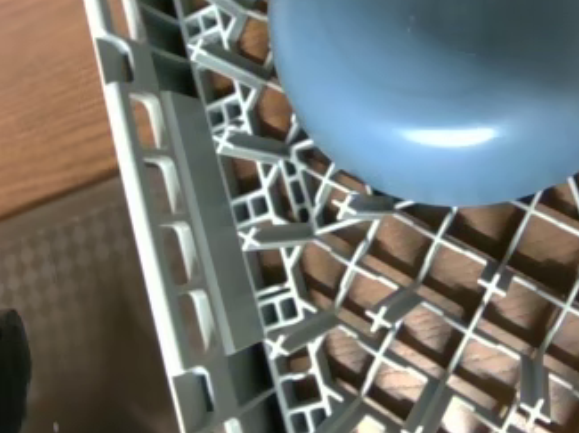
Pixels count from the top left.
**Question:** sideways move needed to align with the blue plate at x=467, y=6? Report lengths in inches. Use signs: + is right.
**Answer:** 2.2

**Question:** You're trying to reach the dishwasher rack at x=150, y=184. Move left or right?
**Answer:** left

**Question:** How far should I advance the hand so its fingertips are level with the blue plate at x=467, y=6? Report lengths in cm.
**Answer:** 17.5

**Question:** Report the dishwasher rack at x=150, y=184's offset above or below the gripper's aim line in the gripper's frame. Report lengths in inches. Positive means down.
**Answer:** 3.3

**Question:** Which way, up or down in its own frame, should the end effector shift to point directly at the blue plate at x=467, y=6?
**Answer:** up

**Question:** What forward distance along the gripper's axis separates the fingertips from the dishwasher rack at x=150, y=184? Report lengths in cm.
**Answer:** 21.5

